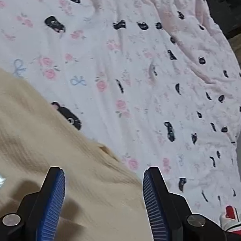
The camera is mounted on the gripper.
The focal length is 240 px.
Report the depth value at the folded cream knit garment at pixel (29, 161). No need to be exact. approximately 13 cm
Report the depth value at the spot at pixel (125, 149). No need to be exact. approximately 27 cm
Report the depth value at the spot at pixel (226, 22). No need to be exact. approximately 195 cm
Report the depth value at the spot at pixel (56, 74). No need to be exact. approximately 22 cm
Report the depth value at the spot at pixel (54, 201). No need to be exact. approximately 10 cm
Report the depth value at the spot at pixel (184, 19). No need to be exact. approximately 75 cm
